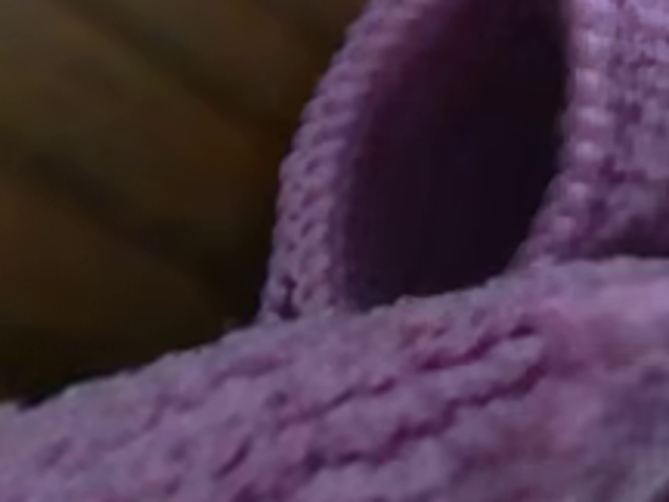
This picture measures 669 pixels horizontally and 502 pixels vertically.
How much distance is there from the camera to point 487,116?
0.295 ft

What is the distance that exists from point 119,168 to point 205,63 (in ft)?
0.04

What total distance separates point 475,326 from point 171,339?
4.2 centimetres

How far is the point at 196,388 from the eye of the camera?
6.5cm

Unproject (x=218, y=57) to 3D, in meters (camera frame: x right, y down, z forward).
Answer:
(-0.009, -0.017, 0.095)

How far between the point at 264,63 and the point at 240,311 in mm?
24

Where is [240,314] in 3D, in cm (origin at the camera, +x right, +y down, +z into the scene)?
(-0.9, 0.6, 10.2)

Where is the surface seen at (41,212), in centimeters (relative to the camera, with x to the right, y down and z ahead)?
(-2.3, -0.3, 9.0)

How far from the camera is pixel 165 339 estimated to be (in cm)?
9.8

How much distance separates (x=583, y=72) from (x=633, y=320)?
0.068ft

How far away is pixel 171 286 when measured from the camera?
0.10 m

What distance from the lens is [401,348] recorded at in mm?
64

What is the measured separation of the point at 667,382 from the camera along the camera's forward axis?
0.201 feet

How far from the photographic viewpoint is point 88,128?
0.296ft

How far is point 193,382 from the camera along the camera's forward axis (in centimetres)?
6.5

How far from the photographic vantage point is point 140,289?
0.10 meters

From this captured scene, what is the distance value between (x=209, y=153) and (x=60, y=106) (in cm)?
1.3
